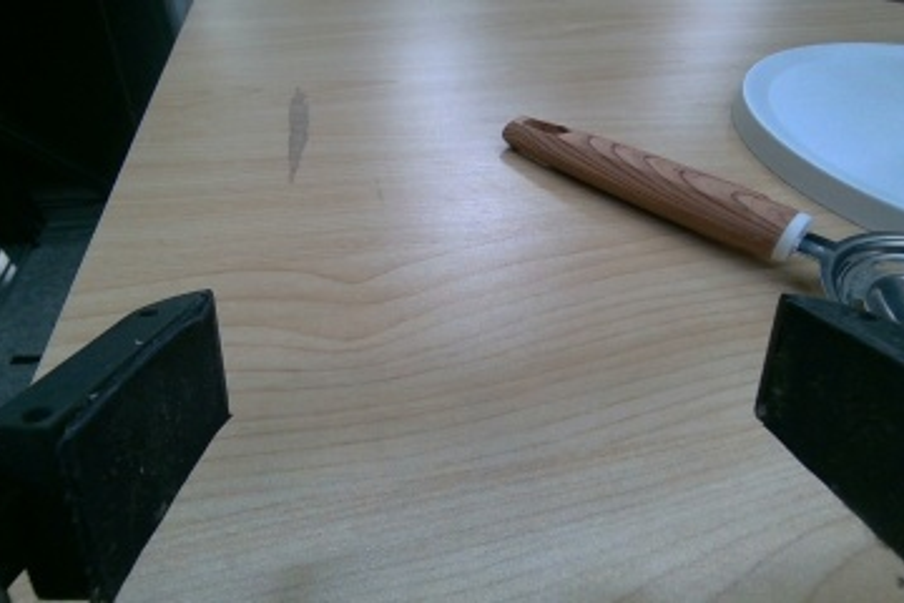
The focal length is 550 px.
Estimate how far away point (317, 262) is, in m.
0.186
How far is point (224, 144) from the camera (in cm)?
24.4
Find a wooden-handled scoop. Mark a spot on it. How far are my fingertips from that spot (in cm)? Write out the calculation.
Where the fingertips would meet: pixel (480, 337), depth ≈ 11.4 cm
Wooden-handled scoop: pixel (679, 189), depth ≈ 19.2 cm
Ahead = object depth − fingertip depth = 19.2 − 11.4 = 7.8 cm
Right of the fingertips ≈ 7.7 cm
Down from the fingertips ≈ -4.7 cm
Distance = √(ahead² + right² + down²) = √(7.8² + 7.7² + (-4.7)²) = 11.9 cm
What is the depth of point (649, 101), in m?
0.282
